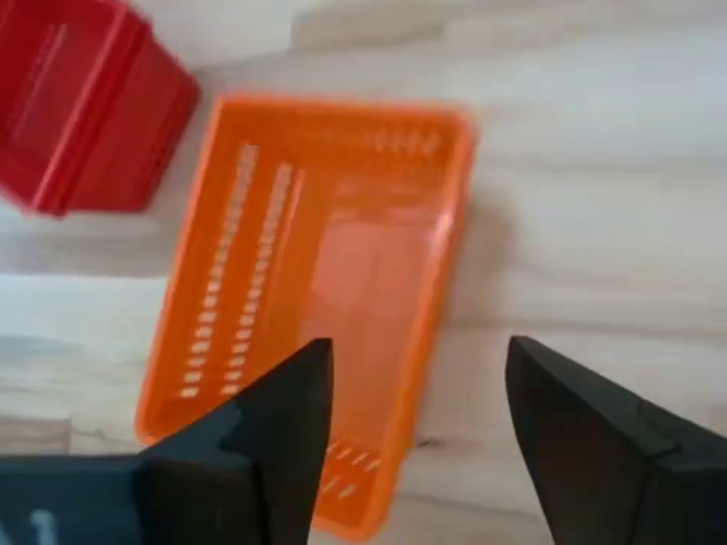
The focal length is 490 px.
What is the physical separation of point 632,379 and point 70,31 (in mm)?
411

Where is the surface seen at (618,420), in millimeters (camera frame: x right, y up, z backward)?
(35, -20, -65)

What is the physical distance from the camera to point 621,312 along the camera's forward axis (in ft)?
0.68

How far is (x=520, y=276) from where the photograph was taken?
0.23 metres

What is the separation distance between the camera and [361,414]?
0.24 meters

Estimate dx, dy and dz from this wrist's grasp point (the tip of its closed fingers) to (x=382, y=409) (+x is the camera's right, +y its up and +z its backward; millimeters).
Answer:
(-3, -49, -130)

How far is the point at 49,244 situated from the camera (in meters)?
0.36

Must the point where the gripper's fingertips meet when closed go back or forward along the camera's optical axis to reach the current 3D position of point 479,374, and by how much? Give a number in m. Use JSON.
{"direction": "forward", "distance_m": 0.117}

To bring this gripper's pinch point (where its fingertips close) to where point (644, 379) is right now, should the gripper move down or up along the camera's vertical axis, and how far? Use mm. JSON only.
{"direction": "down", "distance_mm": 26}

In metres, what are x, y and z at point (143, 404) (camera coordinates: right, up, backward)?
(-0.101, -0.061, -0.222)

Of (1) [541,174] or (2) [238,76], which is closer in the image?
(1) [541,174]

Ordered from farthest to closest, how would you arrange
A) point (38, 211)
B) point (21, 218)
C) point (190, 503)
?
point (21, 218) > point (38, 211) > point (190, 503)

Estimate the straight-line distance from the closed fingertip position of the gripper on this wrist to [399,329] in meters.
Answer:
0.13

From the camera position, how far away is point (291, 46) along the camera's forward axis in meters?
0.31

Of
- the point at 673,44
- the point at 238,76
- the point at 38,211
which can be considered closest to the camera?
the point at 673,44

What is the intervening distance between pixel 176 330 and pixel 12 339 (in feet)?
0.71

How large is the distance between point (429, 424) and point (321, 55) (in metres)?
0.22

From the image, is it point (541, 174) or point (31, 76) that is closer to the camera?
point (541, 174)

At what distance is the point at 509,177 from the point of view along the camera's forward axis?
23.7cm

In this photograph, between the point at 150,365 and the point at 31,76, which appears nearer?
the point at 150,365

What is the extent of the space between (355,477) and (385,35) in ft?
0.78

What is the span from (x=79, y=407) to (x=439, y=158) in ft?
0.93

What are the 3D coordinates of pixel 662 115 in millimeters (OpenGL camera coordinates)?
(134, 70, -214)

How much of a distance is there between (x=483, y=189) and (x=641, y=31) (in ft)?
0.33

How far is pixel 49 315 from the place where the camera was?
350 mm

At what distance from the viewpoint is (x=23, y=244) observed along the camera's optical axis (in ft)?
1.23

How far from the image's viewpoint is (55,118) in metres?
0.35
